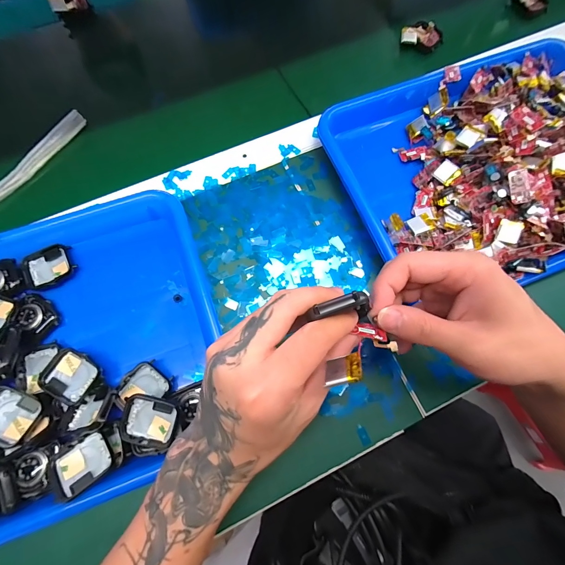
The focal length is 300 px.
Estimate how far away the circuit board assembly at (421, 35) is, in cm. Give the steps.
Edges: (400, 37), (442, 37)
True size ≈ 5.7 cm
Size in the image = 442 - 400 = 42 px
Distance from the camera = focal length · true size / size in the image = 300 · 5.7 / 42 = 40.7 cm
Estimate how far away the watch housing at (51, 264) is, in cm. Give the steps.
Edges: (23, 277), (71, 258)
True size ≈ 5.1 cm
Size in the image = √((71 - 23)² + (277 - 258)²) = 52 px
Distance from the camera = focal length · true size / size in the image = 300 · 5.1 / 52 = 29.4 cm
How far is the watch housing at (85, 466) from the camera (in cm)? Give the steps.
Edges: (52, 484), (109, 450)
True size ≈ 5.2 cm
Size in the image = √((109 - 52)² + (484 - 450)²) = 66 px
Distance from the camera = focal length · true size / size in the image = 300 · 5.2 / 66 = 23.6 cm
